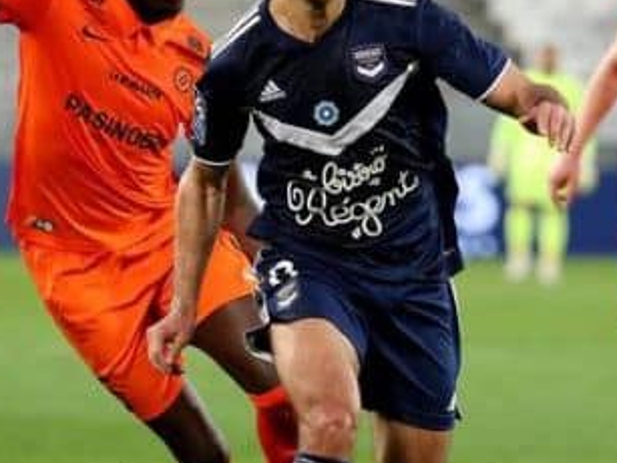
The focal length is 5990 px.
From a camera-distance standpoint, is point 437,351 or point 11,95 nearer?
point 437,351

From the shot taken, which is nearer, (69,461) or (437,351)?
(437,351)

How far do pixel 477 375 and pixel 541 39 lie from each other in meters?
33.9

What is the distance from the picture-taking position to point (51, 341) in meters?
42.1

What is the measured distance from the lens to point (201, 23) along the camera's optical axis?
6871 cm

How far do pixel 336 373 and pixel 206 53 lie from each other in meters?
3.52

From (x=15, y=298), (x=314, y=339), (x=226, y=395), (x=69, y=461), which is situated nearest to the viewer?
(x=314, y=339)

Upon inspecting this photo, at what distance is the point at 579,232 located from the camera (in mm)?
68658

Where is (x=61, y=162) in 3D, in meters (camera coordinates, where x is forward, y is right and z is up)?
(18.01, -0.74, 0.21)

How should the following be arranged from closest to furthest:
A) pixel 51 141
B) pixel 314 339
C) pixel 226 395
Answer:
pixel 314 339 < pixel 51 141 < pixel 226 395

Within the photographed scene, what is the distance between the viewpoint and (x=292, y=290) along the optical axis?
15.4 m

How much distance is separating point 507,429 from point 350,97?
16135mm

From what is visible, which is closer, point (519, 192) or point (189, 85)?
point (189, 85)

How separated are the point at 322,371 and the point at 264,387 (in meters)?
3.10

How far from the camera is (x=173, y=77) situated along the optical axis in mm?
18070

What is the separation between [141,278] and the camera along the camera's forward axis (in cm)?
1790

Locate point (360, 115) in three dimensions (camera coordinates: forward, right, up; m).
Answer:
(15.35, 0.13, 0.30)

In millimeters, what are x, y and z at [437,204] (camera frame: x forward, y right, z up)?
(15998, 344, 73)

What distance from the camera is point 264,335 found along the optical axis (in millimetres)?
15564

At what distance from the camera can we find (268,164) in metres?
15.5

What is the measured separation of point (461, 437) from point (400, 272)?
585 inches

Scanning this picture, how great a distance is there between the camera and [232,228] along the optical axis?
1813 centimetres

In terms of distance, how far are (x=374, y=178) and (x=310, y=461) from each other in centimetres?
97
